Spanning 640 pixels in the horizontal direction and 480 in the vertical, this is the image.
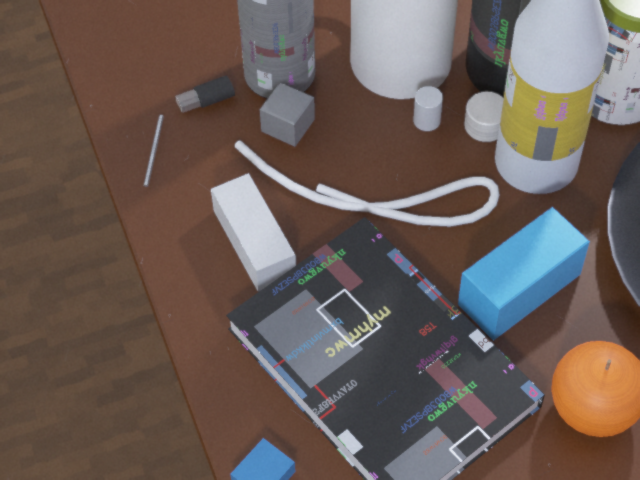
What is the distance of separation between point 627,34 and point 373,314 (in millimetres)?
254

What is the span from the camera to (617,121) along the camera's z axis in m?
1.031

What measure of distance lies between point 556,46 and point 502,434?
24.7 cm

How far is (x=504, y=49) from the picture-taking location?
39.50 inches

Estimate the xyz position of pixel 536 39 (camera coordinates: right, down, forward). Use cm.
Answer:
(13.5, -12.5, 88.8)

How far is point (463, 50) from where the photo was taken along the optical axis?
3.542 feet

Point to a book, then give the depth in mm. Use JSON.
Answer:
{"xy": [384, 361], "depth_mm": 918}

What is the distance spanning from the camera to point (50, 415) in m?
1.722

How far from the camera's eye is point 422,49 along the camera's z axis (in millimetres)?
1011

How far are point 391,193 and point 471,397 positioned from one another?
17.7 cm

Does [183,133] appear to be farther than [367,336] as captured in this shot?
Yes

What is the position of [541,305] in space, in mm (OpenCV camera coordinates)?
(149, 44, 961)

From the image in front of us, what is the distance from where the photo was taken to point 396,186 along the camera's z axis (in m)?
1.014

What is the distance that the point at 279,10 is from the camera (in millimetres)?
968

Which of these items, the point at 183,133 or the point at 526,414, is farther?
the point at 183,133

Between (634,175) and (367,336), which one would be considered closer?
(367,336)

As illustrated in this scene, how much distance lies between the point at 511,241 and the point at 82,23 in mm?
387

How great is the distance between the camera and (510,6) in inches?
38.00
